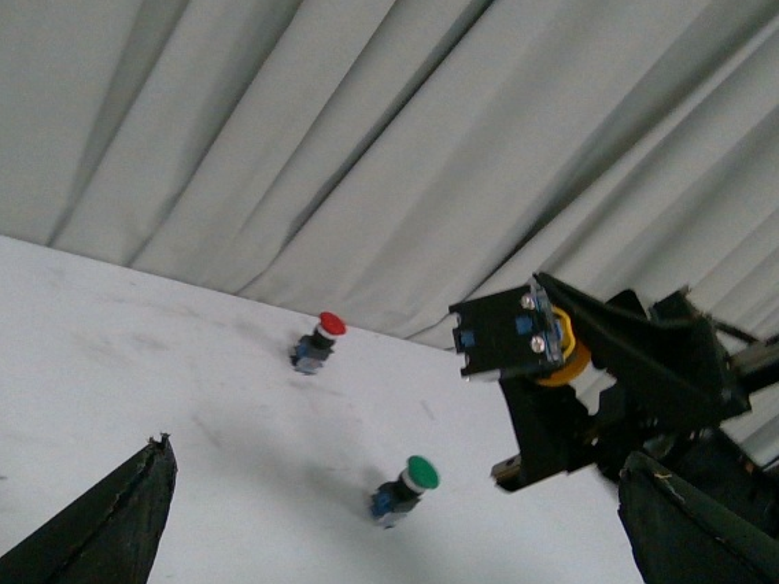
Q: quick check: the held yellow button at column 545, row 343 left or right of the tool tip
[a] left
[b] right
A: b
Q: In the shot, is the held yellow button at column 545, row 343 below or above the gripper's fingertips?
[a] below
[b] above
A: b
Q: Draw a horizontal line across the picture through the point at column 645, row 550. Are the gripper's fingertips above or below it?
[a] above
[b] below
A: a
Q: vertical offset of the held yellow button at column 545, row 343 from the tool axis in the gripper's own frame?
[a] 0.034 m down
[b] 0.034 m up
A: a
